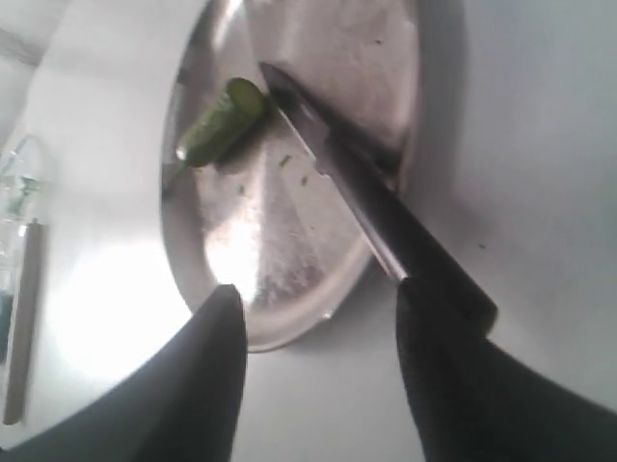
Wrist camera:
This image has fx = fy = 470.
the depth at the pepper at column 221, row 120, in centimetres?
30.3 cm

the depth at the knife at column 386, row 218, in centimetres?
16.8 cm

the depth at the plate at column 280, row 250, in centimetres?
28.4 cm

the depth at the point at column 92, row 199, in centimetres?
61.7 cm

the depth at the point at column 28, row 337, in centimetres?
70.7 cm

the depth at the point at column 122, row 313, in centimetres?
46.7 cm

